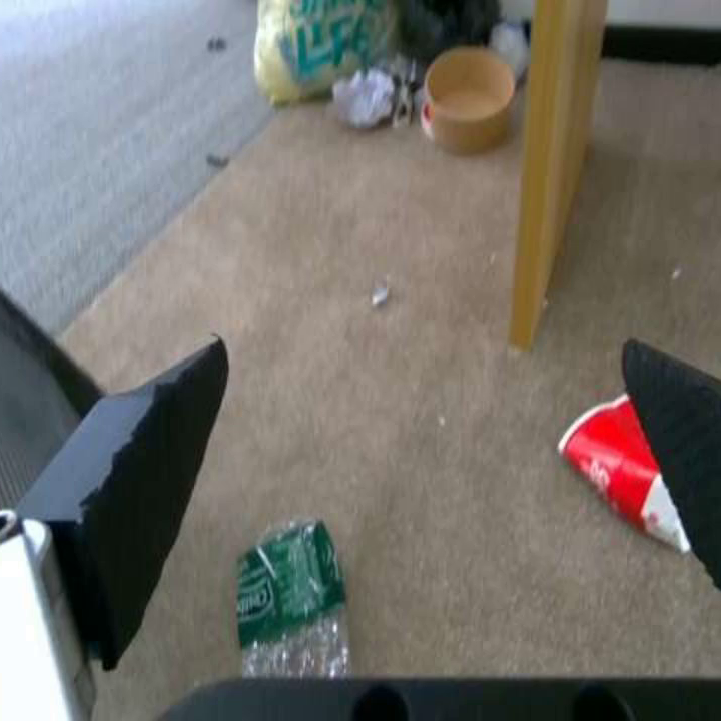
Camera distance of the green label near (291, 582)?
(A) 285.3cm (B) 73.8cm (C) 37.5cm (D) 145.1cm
C
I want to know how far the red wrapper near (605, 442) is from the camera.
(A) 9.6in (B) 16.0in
B
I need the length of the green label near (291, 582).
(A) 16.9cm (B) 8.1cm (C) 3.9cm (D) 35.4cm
B
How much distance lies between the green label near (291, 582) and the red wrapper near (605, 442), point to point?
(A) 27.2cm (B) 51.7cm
A
